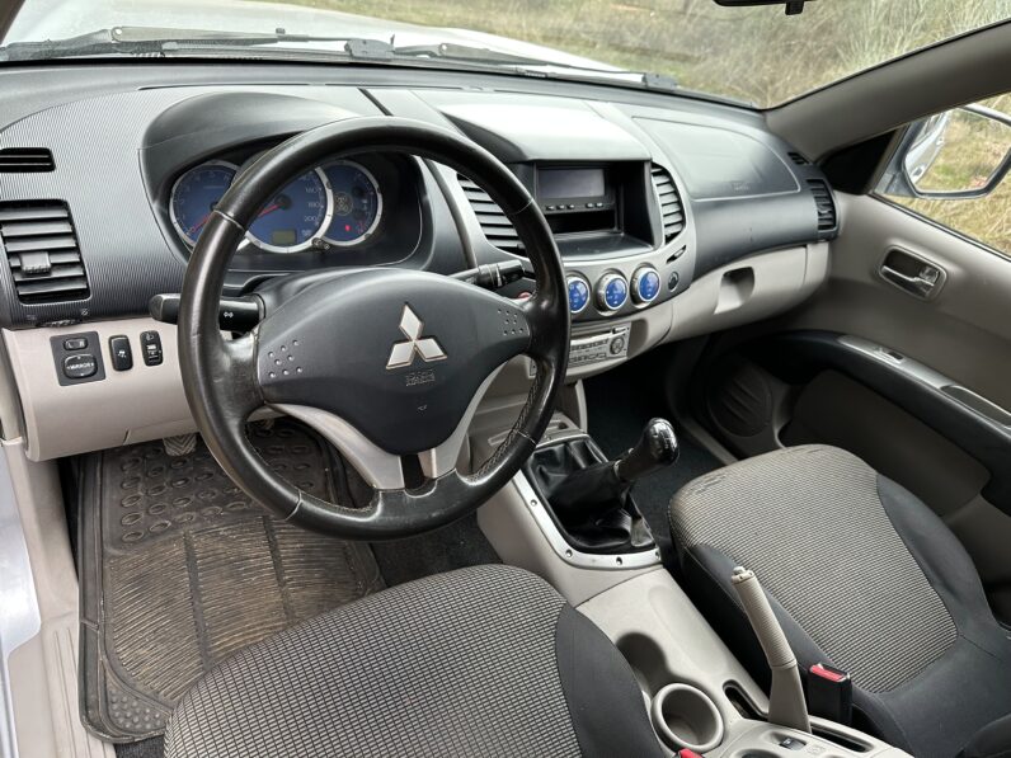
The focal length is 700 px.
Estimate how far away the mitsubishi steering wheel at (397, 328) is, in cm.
68.3
